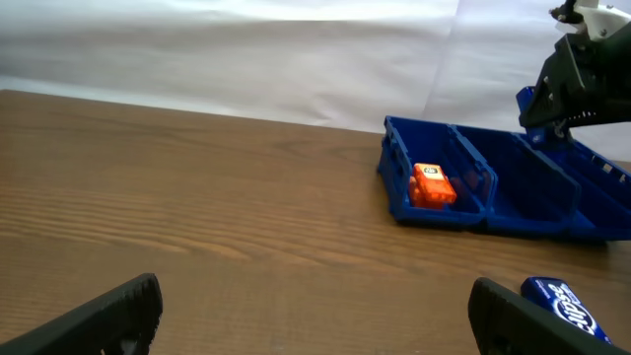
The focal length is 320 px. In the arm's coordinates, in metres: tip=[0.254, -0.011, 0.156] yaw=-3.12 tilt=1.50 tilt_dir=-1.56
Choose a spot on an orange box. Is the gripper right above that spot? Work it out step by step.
Orange box: pixel (433, 185)
Going straight down, the gripper lands: below the image
Error right in the image ≈ 0.152 m
Error up in the image ≈ 0.277 m
Image right, in the arm's axes = (cos(yaw), sin(yaw)) = (cos(-3.12), sin(-3.12)) = (-1.000, -0.022)
Image up, in the arm's axes = (-sin(yaw), cos(yaw)) = (0.022, -1.000)
Move = error right * image right + error up * image up = 0.152 * (-1.000, -0.022) + 0.277 * (0.022, -1.000) = (-0.146, -0.280) m
Goal = tip + move = (0.254, -0.011) + (-0.146, -0.280) = (0.108, -0.291) m
Distance to move = sqrt((-0.146)^2 + (-0.280)^2) = 0.316 m
Lined up (within 0.02 m)? 0.316 >= 0.02, so no
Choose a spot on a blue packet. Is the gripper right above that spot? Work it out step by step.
Blue packet: pixel (564, 298)
Going straight down, the gripper lands: below the image
Error right in the image ≈ 0.241 m
Error up in the image ≈ 0.140 m
Image right, in the arm's axes = (cos(yaw), sin(yaw)) = (cos(-3.12), sin(-3.12)) = (-1.000, -0.022)
Image up, in the arm's axes = (-sin(yaw), cos(yaw)) = (0.022, -1.000)
Move = error right * image right + error up * image up = 0.241 * (-1.000, -0.022) + 0.140 * (0.022, -1.000) = (-0.238, -0.145) m
Goal = tip + move = (0.254, -0.011) + (-0.238, -0.145) = (0.016, -0.156) m
Distance to move = sqrt((-0.238)^2 + (-0.145)^2) = 0.279 m
Lined up (within 0.02 m)? 0.279 >= 0.02, so no
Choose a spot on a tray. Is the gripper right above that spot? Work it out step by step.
Tray: pixel (444, 216)
Going straight down, the gripper lands: below the image
Error right in the image ≈ 0.159 m
Error up in the image ≈ 0.237 m
Image right, in the arm's axes = (cos(yaw), sin(yaw)) = (cos(-3.12), sin(-3.12)) = (-1.000, -0.022)
Image up, in the arm's axes = (-sin(yaw), cos(yaw)) = (0.022, -1.000)
Move = error right * image right + error up * image up = 0.159 * (-1.000, -0.022) + 0.237 * (0.022, -1.000) = (-0.154, -0.240) m
Goal = tip + move = (0.254, -0.011) + (-0.154, -0.240) = (0.100, -0.251) m
Distance to move = sqrt((-0.154)^2 + (-0.240)^2) = 0.285 m
Lined up (within 0.02 m)? 0.285 >= 0.02, so no
